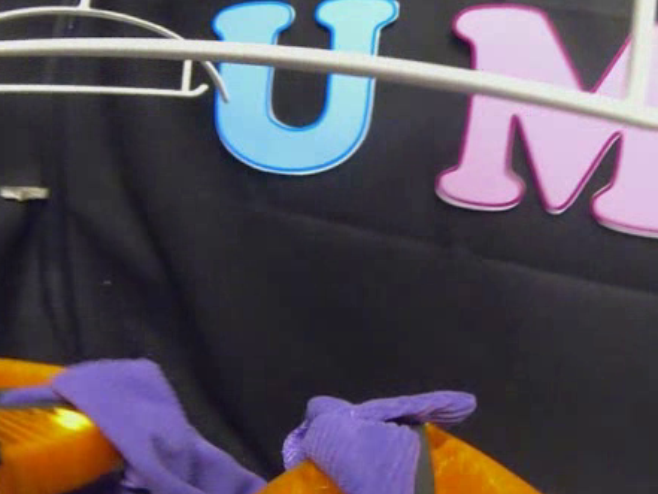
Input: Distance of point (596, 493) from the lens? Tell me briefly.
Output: The depth of point (596, 493) is 49.9 cm.
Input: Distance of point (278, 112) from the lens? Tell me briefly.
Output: The depth of point (278, 112) is 59.8 cm.
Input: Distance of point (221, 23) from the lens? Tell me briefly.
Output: The depth of point (221, 23) is 64.6 cm.
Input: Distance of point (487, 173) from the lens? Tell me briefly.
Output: The depth of point (487, 173) is 49.8 cm.
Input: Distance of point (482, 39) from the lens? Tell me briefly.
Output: The depth of point (482, 39) is 50.1 cm.
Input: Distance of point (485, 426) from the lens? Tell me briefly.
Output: The depth of point (485, 426) is 55.3 cm.
